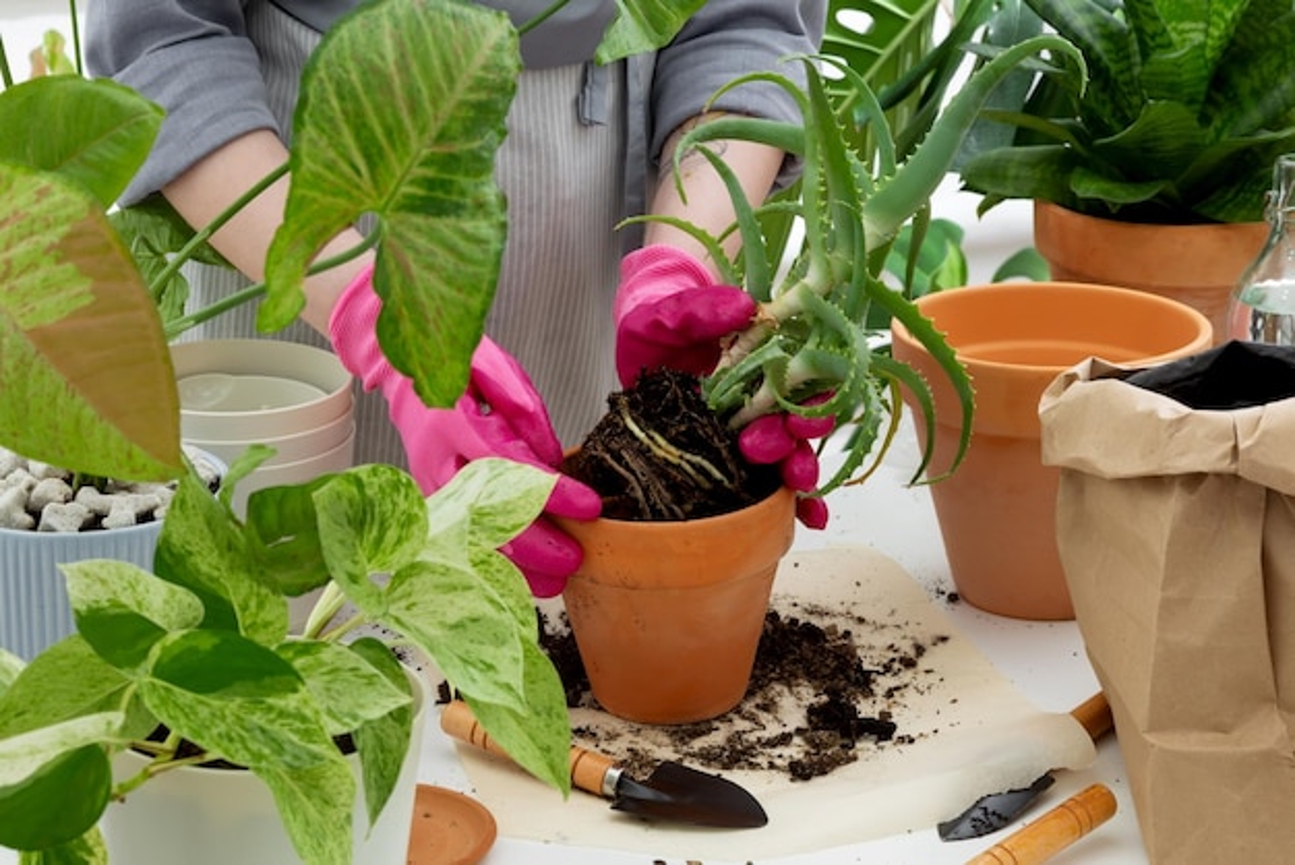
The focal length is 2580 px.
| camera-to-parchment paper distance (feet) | 5 |
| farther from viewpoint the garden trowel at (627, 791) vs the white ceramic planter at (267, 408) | white ceramic planter |
